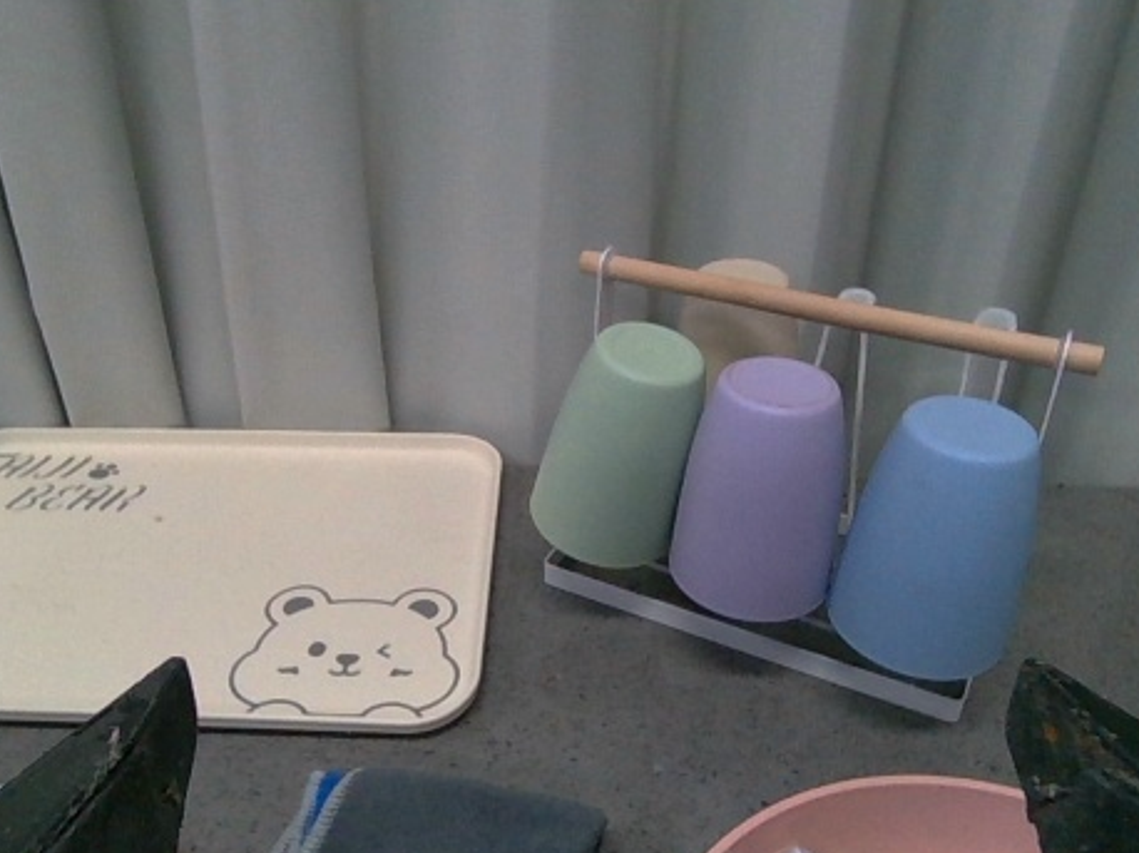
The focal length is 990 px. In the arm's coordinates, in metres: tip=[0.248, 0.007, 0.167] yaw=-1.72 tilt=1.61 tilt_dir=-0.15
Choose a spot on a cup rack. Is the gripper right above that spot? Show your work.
Cup rack: at (806, 647)
Going straight down, the gripper lands: below the picture
Offset right in the picture ≈ 0.138 m
Offset up in the picture ≈ 0.320 m
Picture right, in the arm's axes = (cos(yaw), sin(yaw)) = (cos(-1.72), sin(-1.72)) = (-0.149, -0.989)
Picture up, in the arm's axes = (-sin(yaw), cos(yaw)) = (0.989, -0.149)
Move = offset right * picture right + offset up * picture up = 0.138 * (-0.149, -0.989) + 0.320 * (0.989, -0.149) = (0.296, -0.184) m
New position = tip + move = (0.248, 0.007) + (0.296, -0.184) = (0.544, -0.177) m
Distance to move = sqrt(0.296^2 + (-0.184)^2) = 0.349 m
Lined up (within 0.02 m)? 0.349 >= 0.02, so no
